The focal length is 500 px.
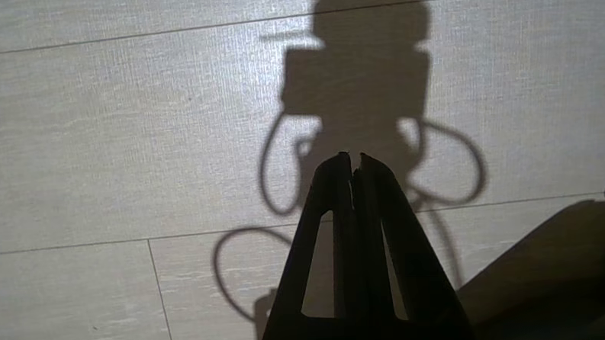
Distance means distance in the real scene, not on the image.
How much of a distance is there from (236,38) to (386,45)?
0.440 ft

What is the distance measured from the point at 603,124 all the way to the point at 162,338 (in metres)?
0.499

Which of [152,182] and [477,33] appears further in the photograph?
[152,182]

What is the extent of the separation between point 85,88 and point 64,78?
0.021m

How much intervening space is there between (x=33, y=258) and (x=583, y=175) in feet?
1.850

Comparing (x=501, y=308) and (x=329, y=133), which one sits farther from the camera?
(x=501, y=308)

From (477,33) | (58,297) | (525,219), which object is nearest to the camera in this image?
(477,33)

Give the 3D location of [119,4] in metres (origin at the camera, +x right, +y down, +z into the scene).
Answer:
(-0.162, -0.147, 0.447)

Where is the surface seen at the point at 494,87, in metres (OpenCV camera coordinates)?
(0.176, -0.076, 0.456)

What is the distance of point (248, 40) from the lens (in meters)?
0.451

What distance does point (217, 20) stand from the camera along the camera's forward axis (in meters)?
0.448

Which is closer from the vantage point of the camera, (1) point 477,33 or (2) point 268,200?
(1) point 477,33

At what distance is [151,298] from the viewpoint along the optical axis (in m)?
0.526

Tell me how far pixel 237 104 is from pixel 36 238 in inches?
10.09

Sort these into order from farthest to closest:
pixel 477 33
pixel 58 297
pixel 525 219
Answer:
pixel 58 297 → pixel 525 219 → pixel 477 33

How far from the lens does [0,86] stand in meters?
0.470

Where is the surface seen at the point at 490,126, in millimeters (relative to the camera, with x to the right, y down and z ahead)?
(177, -40, 467)

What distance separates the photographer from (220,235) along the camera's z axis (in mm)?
504

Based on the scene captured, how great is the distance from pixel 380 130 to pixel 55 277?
37.2 cm

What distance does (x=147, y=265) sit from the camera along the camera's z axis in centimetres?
51.6

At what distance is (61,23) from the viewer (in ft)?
1.486

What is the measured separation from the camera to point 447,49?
0.449m

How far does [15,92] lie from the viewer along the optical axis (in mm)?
471
